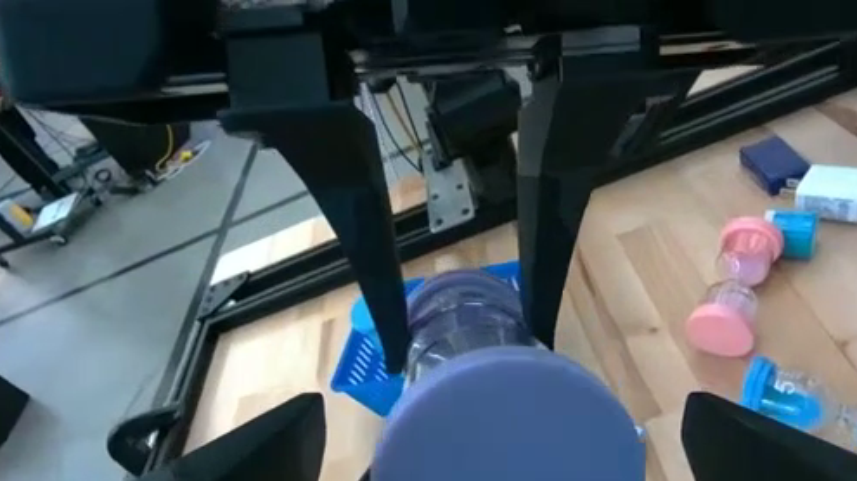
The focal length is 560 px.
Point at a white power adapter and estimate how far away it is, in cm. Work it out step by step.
Pixel: (835, 191)
Opposite edges: (832, 219), (836, 167)
Size in pixels = sqrt((836 - 832)^2 + (219 - 167)^2) = 52 px
Actual size: about 4.1 cm
Depth = focal length * actual size / size in pixels = 560 * 4.1 / 52 = 44.2 cm
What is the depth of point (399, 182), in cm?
73.4
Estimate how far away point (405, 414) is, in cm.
8.5
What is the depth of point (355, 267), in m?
0.144
